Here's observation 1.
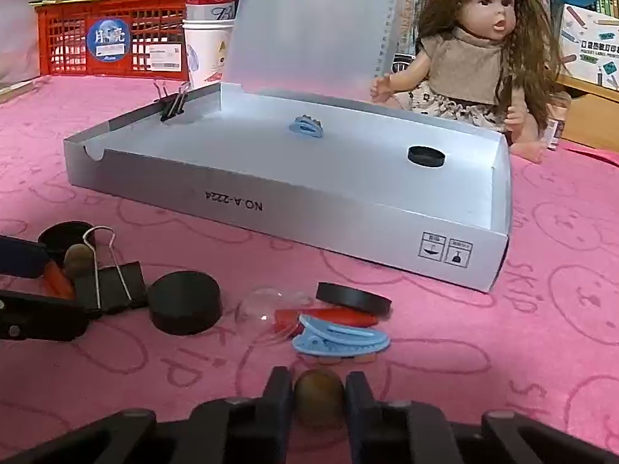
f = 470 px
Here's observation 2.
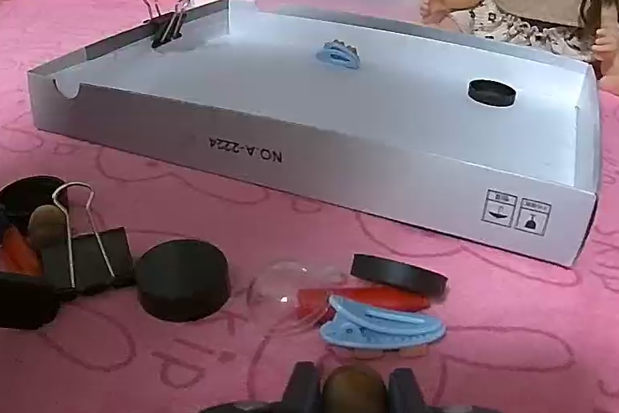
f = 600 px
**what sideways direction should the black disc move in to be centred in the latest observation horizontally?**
Right

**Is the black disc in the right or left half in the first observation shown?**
Left

